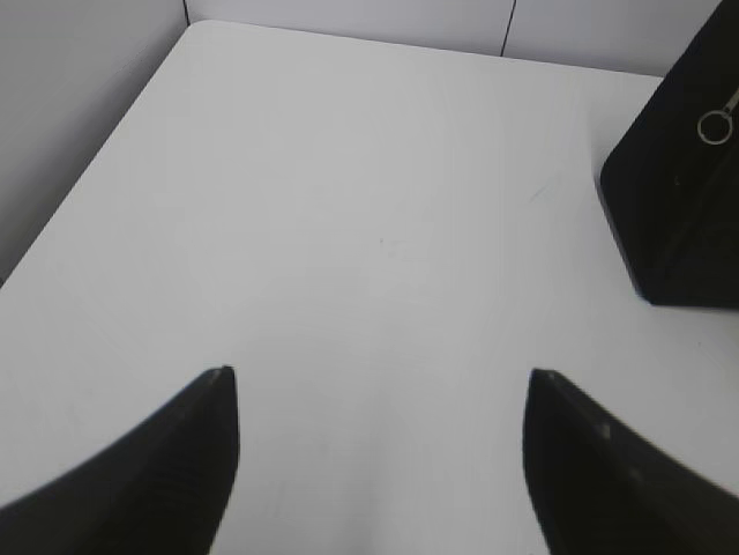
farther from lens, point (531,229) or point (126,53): point (126,53)
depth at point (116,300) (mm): 414
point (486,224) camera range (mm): 495
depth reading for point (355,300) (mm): 433
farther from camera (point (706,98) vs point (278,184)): point (278,184)
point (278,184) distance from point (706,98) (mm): 336
